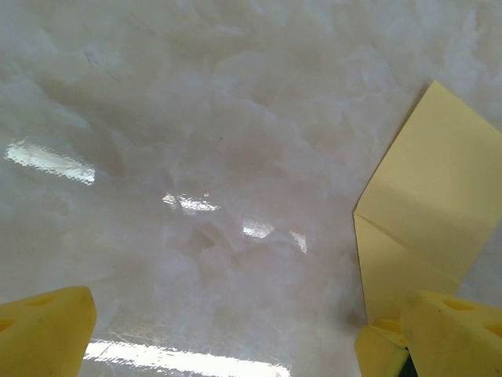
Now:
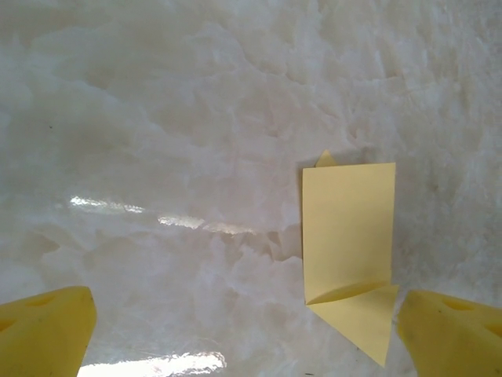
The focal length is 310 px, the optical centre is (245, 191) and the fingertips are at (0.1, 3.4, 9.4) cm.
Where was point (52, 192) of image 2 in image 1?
[215, 196]
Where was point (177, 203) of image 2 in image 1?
[315, 218]
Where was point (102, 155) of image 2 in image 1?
[258, 166]
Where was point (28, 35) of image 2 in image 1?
[215, 59]
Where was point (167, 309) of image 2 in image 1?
[294, 318]
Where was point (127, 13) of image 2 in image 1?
[292, 38]
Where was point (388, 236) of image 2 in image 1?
out of view
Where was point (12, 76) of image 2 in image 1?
[199, 94]
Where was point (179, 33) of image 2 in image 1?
[334, 56]
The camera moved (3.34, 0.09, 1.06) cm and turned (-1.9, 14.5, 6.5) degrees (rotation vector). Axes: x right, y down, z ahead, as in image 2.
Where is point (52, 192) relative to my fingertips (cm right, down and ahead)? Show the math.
Match in image 1: (215, 196)
Lens distortion: small
With the camera's turn undone = (215, 196) rotated by (1.9, -14.5, -6.5) degrees = (132, 194)
Disparity in x = 132 - 52 = 80 px
Pixels from centre = 132 - 245 = -113 px
Depth = (focal length * move right - pixels from centre * move ahead) / disparity = (310 * 3.34 - (-113) * 1.06) / 80 = (1035.4 - (-119.78)) / 80 = 1155.18 / 80 = 14.4 cm
Right of the camera = (x - centre x) * depth / focal length = (52 - 245) * 14.4 / 310 = -9.0 cm
Down from the camera = (y - centre y) * depth / focal length = (192 - 191) * 14.4 / 310 = 0.0 cm
From the fingertips = (right, down, depth) - fingertips = (-9.0, 0.0, 14.4) - (0.1, 3.4, 9.4) = (-9.1, -3.4, 5.0) cm
Would the fingertips close on that exact spot? no
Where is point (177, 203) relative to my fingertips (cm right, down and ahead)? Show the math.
Match in image 1: (315, 218)
Lens distortion: small
With the camera's turn undone = (315, 218) rotated by (1.9, -14.5, -6.5) degrees = (237, 204)
Disparity in x = 237 - 177 = 60 px
Pixels from centre = 237 - 245 = -8 px
Depth = (focal length * move right - pixels from centre * move ahead) / disparity = (310 * 3.34 - (-8) * 1.06) / 60 = (1035.4 - (-8.48)) / 60 = 1043.88 / 60 = 17.4 cm
Right of the camera = (x - centre x) * depth / focal length = (177 - 245) * 17.4 / 310 = -3.8 cm
Down from the camera = (y - centre y) * depth / focal length = (203 - 191) * 17.4 / 310 = 0.7 cm
From the fingertips = (right, down, depth) - fingertips = (-3.8, 0.7, 17.4) - (0.1, 3.4, 9.4) = (-3.9, -2.7, 8.0) cm
Would the fingertips close on that exact spot? no
